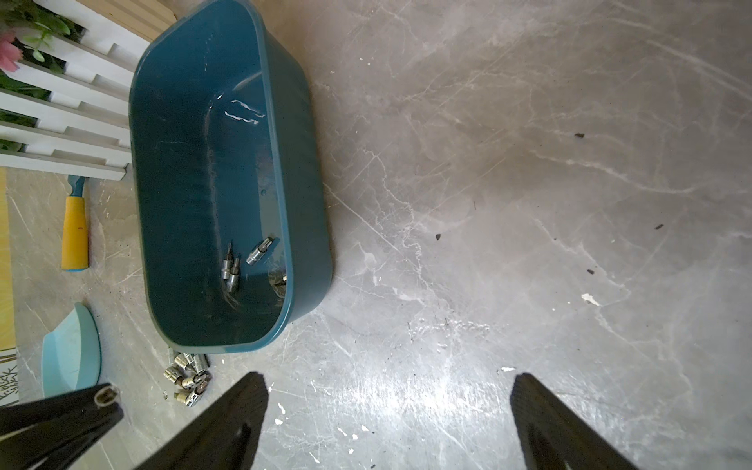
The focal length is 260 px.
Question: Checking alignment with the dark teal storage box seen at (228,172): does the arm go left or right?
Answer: left

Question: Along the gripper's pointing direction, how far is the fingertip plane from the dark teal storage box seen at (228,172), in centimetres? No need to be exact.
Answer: 22

